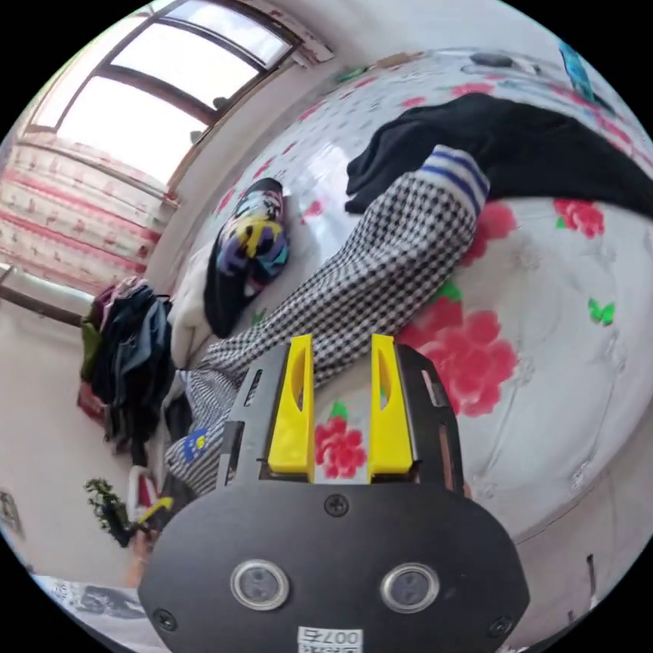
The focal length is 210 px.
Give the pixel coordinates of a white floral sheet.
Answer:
(570, 275)

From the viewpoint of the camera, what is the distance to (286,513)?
0.040 metres

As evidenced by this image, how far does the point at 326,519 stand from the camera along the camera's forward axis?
3.8 centimetres

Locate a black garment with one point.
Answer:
(525, 153)

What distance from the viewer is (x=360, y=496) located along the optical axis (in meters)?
0.043

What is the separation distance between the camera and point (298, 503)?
0.042 metres
